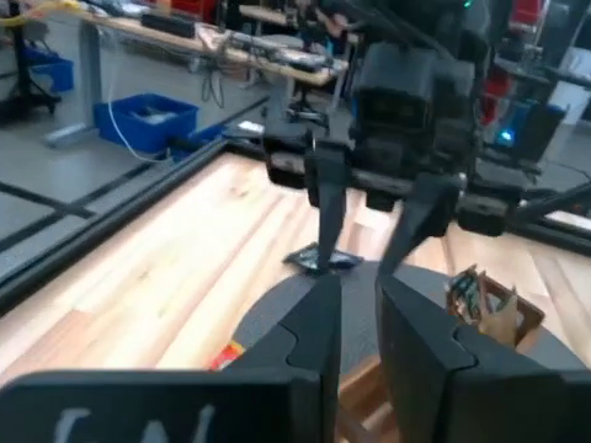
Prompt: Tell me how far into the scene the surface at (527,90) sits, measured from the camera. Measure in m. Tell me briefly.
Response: Close to 3.55 meters.

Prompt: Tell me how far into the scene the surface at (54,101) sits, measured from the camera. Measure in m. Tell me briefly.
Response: Close to 2.80 meters.

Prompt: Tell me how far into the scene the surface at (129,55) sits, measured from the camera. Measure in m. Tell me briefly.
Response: Close to 3.87 meters.

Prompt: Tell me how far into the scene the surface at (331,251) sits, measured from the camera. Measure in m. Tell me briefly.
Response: Close to 0.25 meters.

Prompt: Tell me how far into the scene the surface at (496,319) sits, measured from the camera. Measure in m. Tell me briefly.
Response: Close to 0.34 meters.

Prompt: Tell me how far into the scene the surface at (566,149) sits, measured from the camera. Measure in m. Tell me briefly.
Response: Close to 3.71 meters.

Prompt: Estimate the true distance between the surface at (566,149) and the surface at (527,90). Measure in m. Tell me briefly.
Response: Straight line: 0.73 meters.

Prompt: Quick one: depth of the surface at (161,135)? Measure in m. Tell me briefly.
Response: 2.54 meters from the camera.

